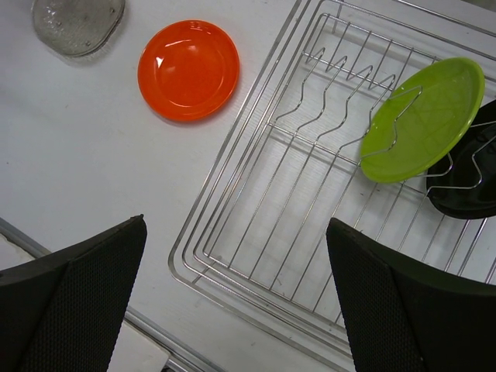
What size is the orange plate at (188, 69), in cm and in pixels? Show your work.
Real size ~ 15.2 cm
Edge pixels: (142, 93), (234, 47)
Size in the image = sqrt((234 - 142)**2 + (93 - 47)**2) = 103 px
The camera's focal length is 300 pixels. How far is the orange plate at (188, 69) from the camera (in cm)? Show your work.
Depth = focal length * real size / size in the image = 300 * 15.2 / 103 = 44.3 cm
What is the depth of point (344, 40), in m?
0.425
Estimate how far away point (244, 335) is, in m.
0.410
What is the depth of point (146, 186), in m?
0.445
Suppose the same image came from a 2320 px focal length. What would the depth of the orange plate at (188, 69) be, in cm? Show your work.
Depth = focal length * real size / size in the image = 2320 * 15.2 / 103 = 342.4 cm
